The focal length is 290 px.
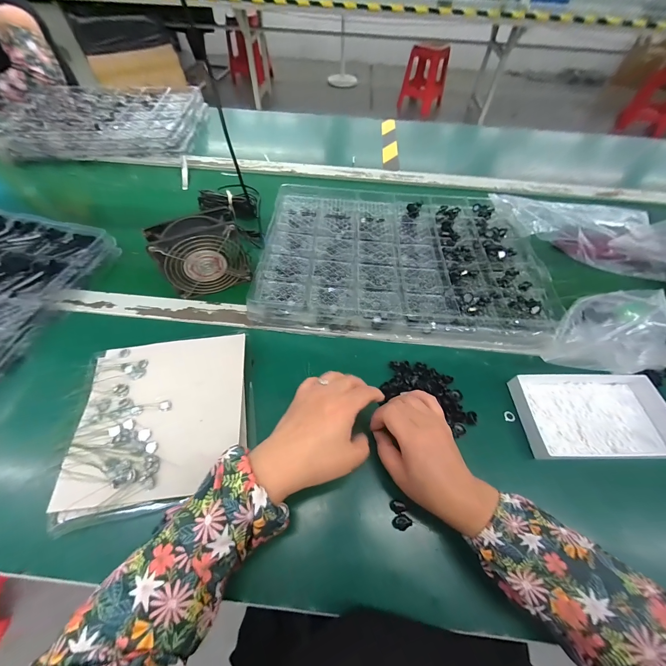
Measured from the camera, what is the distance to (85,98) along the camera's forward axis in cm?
79.7

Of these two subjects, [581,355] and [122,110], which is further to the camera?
[122,110]

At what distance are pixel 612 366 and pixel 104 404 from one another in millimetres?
640

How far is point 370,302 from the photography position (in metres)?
0.42

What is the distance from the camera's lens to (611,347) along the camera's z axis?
350 mm

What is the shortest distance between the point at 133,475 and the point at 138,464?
0.01m

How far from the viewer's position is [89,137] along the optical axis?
0.68 meters

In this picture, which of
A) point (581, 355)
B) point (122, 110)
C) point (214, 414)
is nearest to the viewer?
point (214, 414)

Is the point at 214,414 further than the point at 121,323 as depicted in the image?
No

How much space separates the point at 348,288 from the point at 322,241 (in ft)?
0.39

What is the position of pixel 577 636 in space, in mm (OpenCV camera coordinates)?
(190, 236, 223)

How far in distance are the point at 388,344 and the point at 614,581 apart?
301mm

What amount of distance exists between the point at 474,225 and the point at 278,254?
35.8 centimetres

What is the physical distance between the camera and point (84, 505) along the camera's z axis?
0.955ft

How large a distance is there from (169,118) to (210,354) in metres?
0.74

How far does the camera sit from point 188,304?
45.2 cm

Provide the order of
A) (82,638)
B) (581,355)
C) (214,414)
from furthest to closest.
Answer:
1. (581,355)
2. (214,414)
3. (82,638)

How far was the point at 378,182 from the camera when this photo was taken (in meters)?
0.65

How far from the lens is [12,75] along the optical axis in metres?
0.82

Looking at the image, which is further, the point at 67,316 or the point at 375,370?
the point at 67,316

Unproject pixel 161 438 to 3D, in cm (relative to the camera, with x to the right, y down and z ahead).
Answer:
(-19.7, 12.1, 32.8)

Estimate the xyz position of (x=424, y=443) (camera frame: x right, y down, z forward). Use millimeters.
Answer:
(85, 103, 268)

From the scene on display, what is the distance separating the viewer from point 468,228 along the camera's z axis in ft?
1.73
